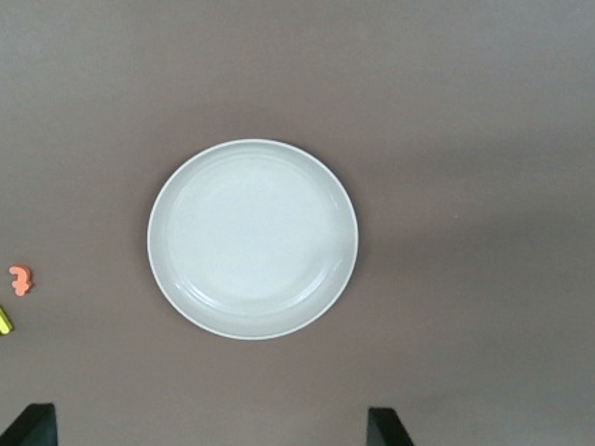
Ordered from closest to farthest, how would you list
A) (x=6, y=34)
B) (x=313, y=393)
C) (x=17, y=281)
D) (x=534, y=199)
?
(x=6, y=34) → (x=17, y=281) → (x=534, y=199) → (x=313, y=393)

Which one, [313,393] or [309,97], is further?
[313,393]

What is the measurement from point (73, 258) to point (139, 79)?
187 mm

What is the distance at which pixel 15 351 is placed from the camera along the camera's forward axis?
0.527 metres

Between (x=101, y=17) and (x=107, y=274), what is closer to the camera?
(x=101, y=17)

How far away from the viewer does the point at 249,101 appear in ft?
1.582

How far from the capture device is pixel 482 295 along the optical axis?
0.558 meters

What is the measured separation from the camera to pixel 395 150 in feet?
1.667

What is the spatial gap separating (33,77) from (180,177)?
0.161 m

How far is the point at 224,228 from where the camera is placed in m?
0.510

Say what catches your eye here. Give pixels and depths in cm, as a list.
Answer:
- beige plate (253, 239): 51.6 cm

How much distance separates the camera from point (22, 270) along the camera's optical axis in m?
0.498

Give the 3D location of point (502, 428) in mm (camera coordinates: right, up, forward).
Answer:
(228, -230, 606)

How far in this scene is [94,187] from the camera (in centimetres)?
48.9

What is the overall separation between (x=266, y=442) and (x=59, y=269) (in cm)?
29.5

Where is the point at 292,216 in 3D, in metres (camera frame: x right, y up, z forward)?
(-0.006, 0.007, 0.513)

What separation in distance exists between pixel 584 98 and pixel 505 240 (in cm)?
14.9

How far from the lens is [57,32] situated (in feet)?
1.471
